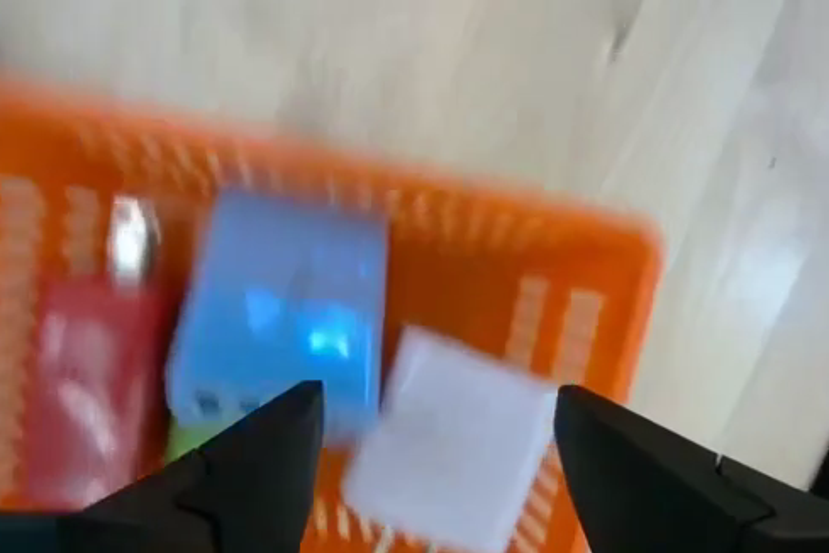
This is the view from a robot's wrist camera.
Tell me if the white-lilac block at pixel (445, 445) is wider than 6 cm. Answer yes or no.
no

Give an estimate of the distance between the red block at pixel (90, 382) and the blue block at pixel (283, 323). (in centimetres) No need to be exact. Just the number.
5

